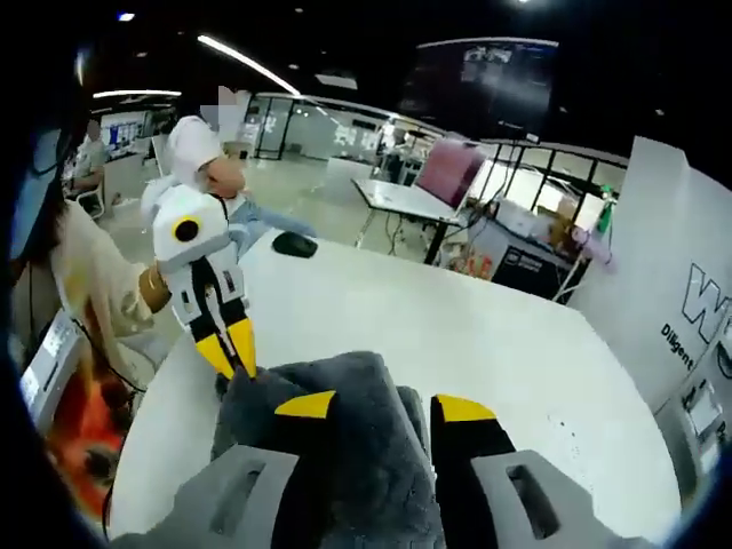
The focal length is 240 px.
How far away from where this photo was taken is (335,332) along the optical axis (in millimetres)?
338

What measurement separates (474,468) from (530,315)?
2.176ft

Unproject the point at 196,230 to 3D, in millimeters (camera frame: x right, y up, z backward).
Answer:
(-154, 46, -157)

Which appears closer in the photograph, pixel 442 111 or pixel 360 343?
pixel 360 343

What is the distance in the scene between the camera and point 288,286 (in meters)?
0.392

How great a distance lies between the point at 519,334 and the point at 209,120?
114.0cm

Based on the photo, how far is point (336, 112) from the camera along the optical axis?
191.33 inches

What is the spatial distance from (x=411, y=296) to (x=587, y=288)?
8.337 ft

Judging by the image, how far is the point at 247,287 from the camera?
14.00 inches

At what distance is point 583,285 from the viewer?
1.913 meters

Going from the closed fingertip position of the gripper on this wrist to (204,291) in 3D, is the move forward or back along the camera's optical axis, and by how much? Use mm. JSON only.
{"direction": "forward", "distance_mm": 60}

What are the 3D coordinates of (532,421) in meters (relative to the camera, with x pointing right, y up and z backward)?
(0.235, -0.210, -0.274)

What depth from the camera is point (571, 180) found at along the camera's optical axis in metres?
2.735

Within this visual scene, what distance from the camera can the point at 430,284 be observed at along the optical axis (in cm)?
55.1

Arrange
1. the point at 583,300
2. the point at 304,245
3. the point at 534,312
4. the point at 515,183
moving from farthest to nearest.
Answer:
1. the point at 515,183
2. the point at 583,300
3. the point at 534,312
4. the point at 304,245

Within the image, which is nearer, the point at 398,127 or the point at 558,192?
the point at 558,192

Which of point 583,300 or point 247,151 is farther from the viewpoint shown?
point 247,151

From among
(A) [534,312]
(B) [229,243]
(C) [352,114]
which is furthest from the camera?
(C) [352,114]

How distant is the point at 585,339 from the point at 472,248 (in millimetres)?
1863

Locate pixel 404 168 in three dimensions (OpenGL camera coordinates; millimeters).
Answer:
(455, 2143, -4077)

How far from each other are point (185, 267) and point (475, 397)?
0.387 m

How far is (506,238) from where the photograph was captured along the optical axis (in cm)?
191.3

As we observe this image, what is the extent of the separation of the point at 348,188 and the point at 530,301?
10.694 ft

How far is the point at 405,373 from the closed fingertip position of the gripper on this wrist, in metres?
0.195

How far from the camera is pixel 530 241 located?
190.7cm

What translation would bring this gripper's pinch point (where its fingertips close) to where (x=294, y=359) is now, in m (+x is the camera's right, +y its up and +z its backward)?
(-0.115, -0.036, -0.147)

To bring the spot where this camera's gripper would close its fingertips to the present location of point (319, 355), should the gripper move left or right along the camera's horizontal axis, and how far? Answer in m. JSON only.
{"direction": "left", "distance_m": 0.088}
